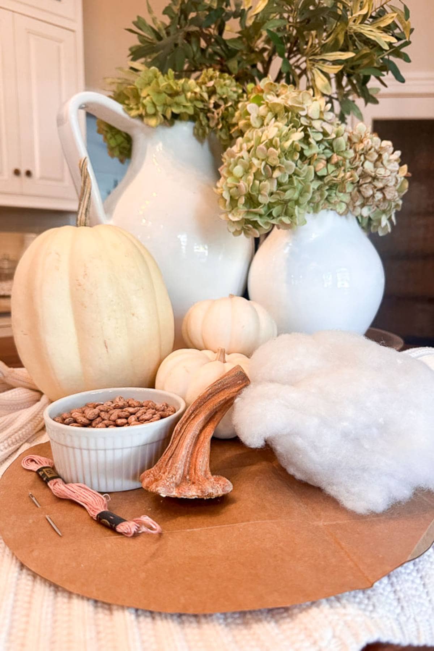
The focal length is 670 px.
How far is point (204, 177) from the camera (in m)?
0.718
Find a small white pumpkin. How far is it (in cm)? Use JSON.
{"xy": [228, 325], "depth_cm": 59.4}
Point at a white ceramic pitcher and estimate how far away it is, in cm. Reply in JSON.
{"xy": [165, 203], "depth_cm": 68.8}
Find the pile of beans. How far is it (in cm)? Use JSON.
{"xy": [115, 413], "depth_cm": 46.9}
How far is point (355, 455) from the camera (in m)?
0.435
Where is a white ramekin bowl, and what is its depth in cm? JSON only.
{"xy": [107, 444], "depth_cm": 45.0}
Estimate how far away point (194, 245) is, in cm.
68.2
